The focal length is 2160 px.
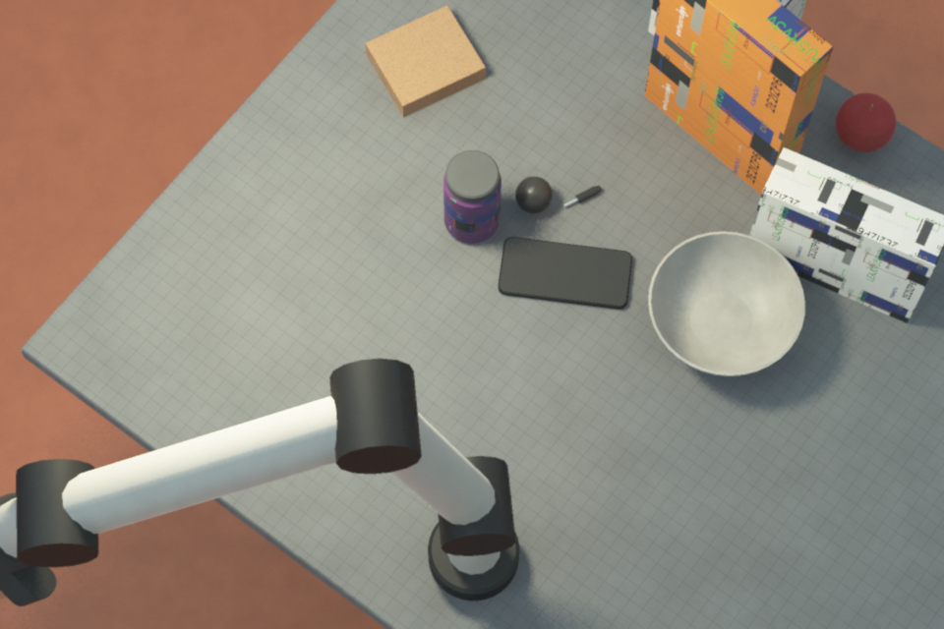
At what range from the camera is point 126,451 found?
3231 millimetres

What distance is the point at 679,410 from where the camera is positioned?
7.835 ft

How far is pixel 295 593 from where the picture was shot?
10.326 feet

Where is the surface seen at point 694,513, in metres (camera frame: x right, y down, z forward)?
(0.242, 0.216, 2.342)

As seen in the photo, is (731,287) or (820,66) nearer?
(820,66)

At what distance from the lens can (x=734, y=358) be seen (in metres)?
2.405

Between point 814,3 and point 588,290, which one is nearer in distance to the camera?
point 588,290

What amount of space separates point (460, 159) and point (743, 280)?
0.352 metres

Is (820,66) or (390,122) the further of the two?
(390,122)

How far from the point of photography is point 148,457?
1.940 m

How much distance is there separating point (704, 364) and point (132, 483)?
731mm

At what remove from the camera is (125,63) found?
3489mm

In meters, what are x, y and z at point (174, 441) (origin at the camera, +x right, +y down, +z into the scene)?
(-0.327, 0.140, 2.370)

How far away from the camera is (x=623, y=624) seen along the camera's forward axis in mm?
2293

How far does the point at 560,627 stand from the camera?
2291mm

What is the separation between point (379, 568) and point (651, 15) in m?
0.734

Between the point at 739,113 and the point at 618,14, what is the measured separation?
0.884ft

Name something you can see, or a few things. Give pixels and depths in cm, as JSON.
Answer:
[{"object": "box", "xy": [849, 234], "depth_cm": 231.0}, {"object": "jar", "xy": [472, 197], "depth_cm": 235.6}]
